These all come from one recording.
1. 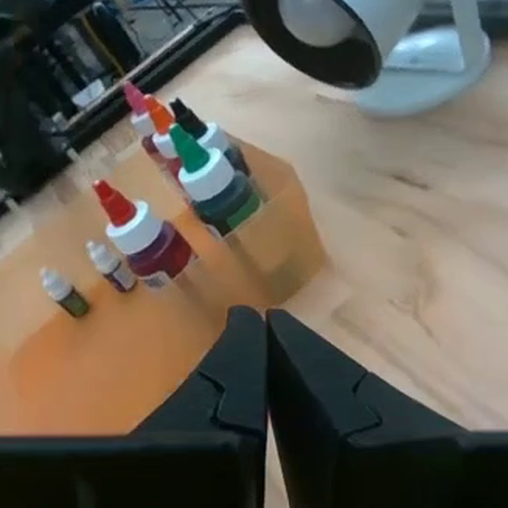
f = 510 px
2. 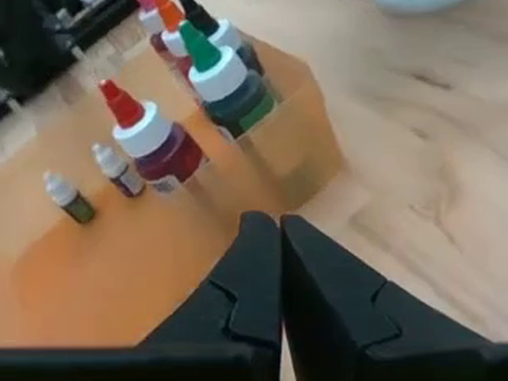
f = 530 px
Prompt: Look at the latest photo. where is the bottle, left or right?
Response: Left

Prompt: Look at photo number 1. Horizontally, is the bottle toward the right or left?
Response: Left

